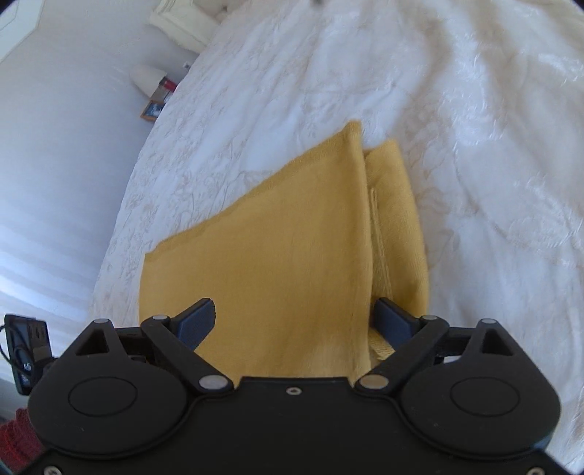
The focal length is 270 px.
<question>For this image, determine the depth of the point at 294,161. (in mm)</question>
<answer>approximately 231 mm</answer>
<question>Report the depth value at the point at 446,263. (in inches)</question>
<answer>approximately 5.0 in</answer>
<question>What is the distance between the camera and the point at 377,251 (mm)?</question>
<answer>approximately 154 mm</answer>
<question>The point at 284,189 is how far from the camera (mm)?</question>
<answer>approximately 230 mm</answer>
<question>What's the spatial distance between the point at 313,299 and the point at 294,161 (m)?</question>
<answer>approximately 0.122 m</answer>
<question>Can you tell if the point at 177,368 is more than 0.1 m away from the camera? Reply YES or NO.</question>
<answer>NO</answer>
